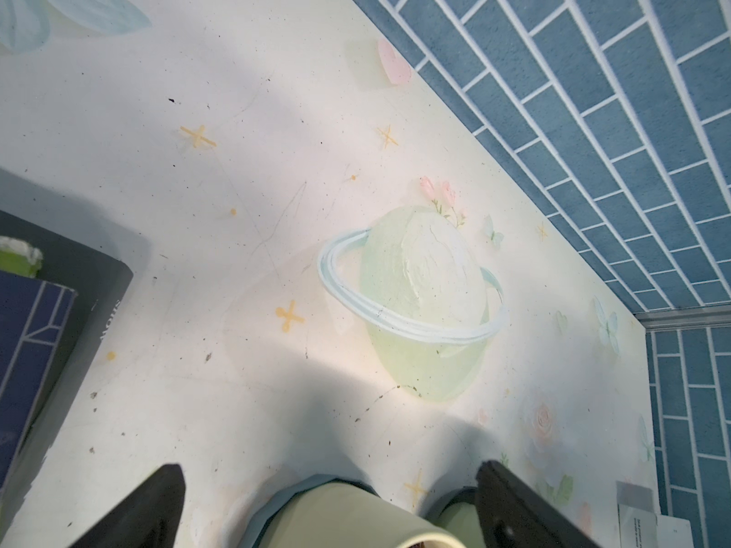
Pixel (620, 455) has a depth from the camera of 21.4in.
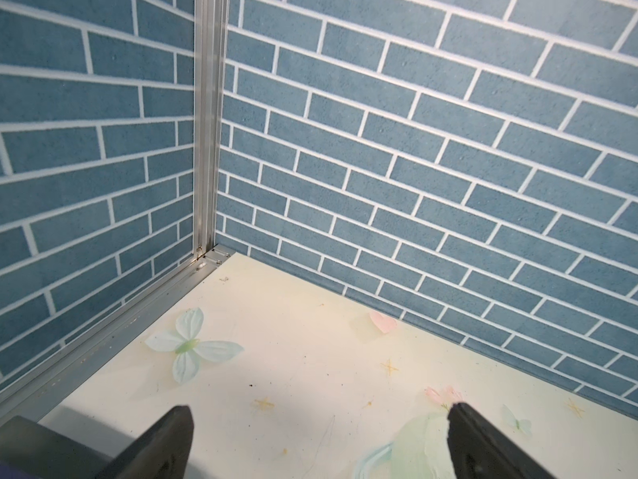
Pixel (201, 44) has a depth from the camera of 16.0in.
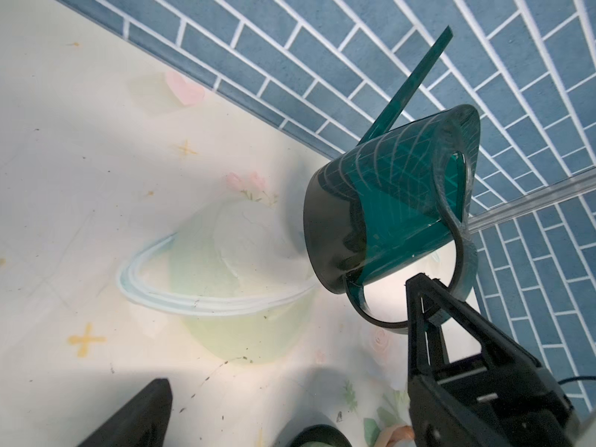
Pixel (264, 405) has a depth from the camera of 10.1in.
